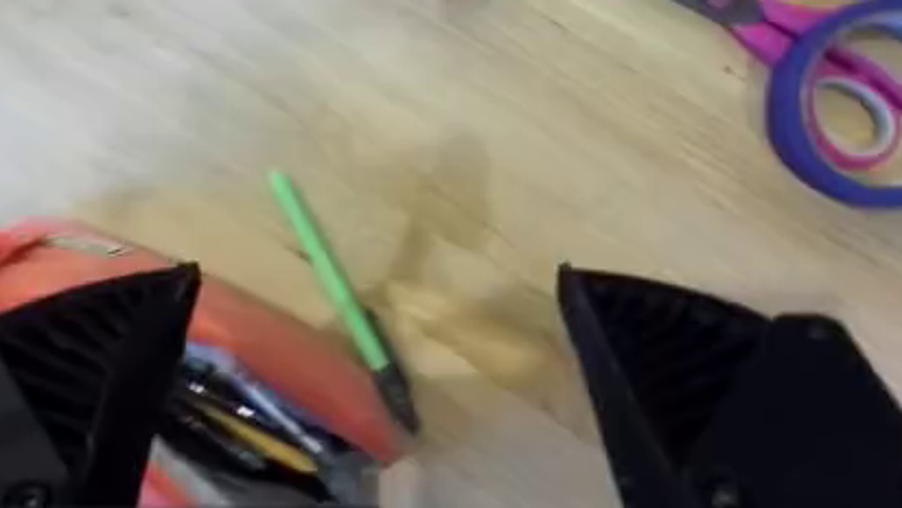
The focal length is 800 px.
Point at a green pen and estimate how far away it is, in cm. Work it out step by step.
Position in the image: (333, 294)
Endpoints: (275, 171), (418, 427)
Size in pixels = sqrt((418 - 275)^2 + (427 - 171)^2) = 293 px
Physical size ≈ 14.6 cm
Distance = focal length * physical size / size in pixels = 800 * 14.6 / 293 = 39.9 cm
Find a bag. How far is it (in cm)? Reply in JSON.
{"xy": [228, 375], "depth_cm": 35.9}
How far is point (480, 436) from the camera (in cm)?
38.6
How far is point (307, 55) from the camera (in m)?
0.425
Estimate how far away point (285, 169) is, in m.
0.417
